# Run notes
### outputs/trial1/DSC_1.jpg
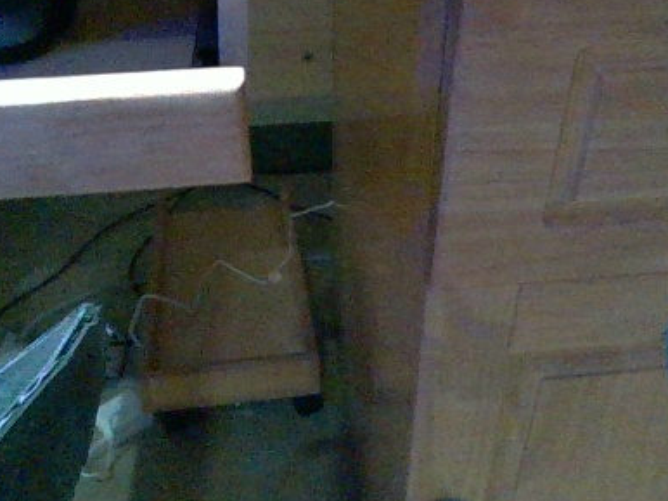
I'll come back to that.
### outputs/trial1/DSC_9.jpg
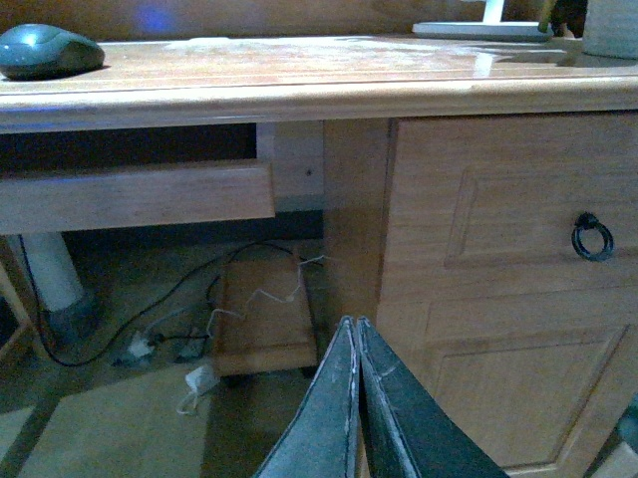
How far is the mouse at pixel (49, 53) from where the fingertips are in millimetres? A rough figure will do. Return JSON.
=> {"estimate_mm": 366}
